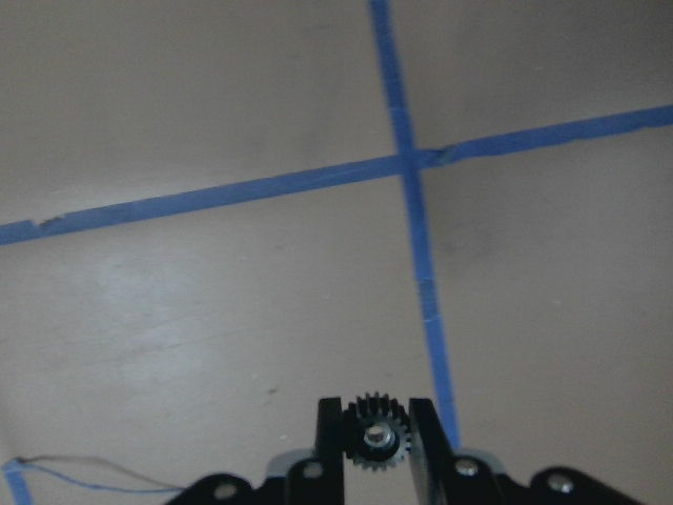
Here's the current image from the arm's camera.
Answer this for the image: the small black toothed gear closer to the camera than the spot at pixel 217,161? Yes.
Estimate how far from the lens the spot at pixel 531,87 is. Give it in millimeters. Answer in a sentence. From the look of it, the spot at pixel 531,87 is 243 millimetres from the camera.
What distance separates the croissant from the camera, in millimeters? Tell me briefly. I can't see the croissant here.
